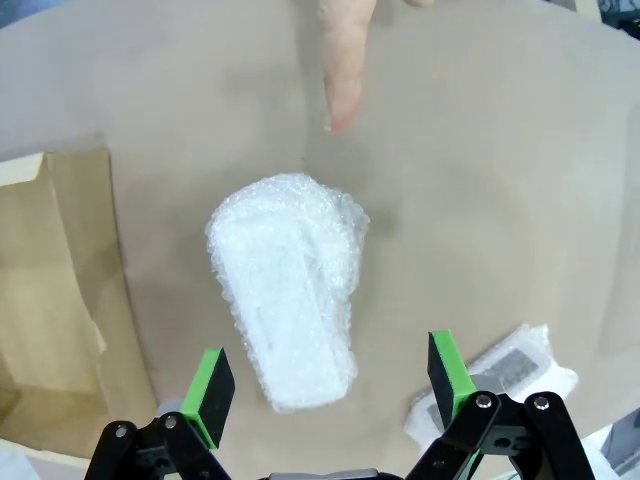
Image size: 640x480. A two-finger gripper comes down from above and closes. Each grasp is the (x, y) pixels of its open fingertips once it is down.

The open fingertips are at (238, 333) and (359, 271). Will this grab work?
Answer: Yes

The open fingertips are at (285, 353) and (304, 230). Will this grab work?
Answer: No

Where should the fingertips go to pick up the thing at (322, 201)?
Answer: [[227, 311], [361, 276]]

